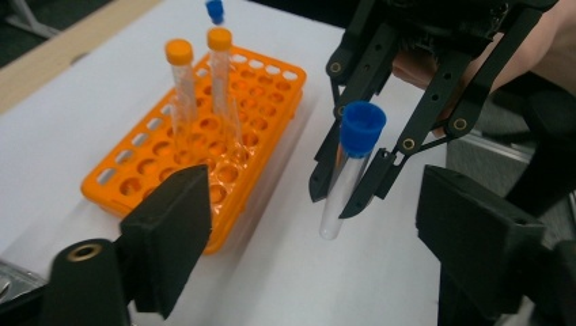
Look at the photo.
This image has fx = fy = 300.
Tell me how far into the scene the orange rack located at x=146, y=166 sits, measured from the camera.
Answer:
26.3 centimeters
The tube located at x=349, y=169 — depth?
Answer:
13.2 centimeters
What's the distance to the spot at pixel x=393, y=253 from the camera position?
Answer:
28.9 centimeters
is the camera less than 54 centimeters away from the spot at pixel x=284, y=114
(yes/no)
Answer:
Yes
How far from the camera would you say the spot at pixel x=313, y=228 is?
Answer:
29.4 centimeters
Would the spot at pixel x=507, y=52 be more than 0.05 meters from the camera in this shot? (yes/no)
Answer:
Yes
